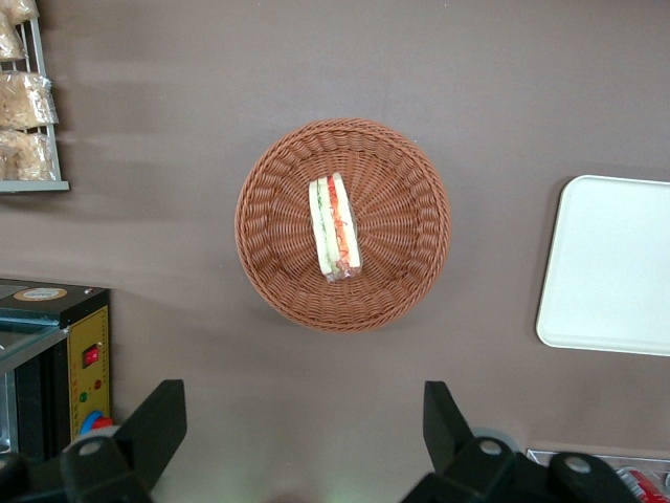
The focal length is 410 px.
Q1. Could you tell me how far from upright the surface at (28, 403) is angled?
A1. ~85 degrees

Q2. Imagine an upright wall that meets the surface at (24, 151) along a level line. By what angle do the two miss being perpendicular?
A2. ~19 degrees

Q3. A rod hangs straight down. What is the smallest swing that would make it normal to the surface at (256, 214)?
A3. ~58 degrees

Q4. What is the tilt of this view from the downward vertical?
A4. ~10 degrees

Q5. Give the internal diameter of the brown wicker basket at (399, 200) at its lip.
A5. ~27.5 centimetres

